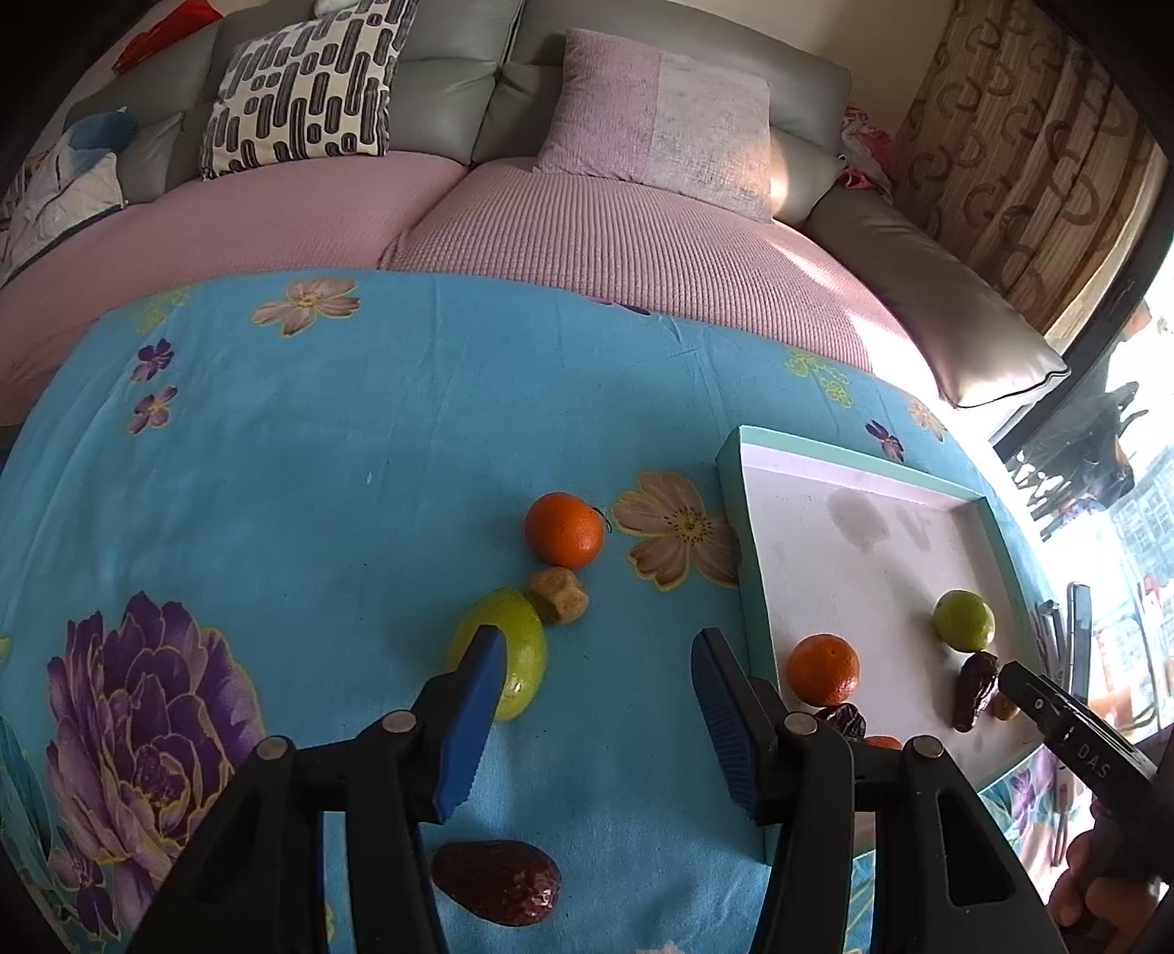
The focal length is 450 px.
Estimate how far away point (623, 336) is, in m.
0.31
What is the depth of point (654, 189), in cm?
55.0
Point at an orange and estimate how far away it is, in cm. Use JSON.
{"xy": [563, 530], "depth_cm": 18.6}
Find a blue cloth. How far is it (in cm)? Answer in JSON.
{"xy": [294, 529], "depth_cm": 17.8}
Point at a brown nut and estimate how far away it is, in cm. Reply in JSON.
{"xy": [560, 595], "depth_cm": 17.9}
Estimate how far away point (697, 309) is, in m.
0.40
